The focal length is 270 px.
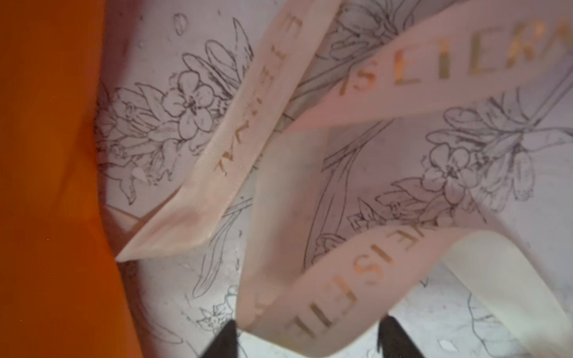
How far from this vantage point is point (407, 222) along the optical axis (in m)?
0.103

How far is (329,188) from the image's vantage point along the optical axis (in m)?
0.105

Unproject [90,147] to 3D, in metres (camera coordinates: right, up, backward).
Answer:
(-0.078, 0.012, -0.115)

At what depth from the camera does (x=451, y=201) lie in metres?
0.098

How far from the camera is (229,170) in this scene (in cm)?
11.0

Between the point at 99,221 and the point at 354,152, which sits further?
the point at 99,221

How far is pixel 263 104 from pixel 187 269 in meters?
0.076

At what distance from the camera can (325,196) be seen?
0.106m

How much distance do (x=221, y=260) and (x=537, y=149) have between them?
13.0 cm

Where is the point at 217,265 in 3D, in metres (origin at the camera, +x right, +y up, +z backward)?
(-0.030, -0.036, -0.121)

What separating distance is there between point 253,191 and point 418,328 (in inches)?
3.59

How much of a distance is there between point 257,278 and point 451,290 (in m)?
0.083

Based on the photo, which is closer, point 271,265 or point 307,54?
point 307,54

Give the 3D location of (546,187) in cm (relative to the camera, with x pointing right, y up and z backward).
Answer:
(9.7, -0.3, -9.1)

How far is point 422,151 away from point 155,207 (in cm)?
11.1

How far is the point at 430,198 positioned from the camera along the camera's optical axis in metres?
0.099

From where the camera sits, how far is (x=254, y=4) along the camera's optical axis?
3.73 inches

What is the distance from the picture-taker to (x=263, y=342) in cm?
12.7

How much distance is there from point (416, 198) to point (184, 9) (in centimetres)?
10.7

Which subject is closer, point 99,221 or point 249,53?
point 249,53

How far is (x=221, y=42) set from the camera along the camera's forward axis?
10.0cm
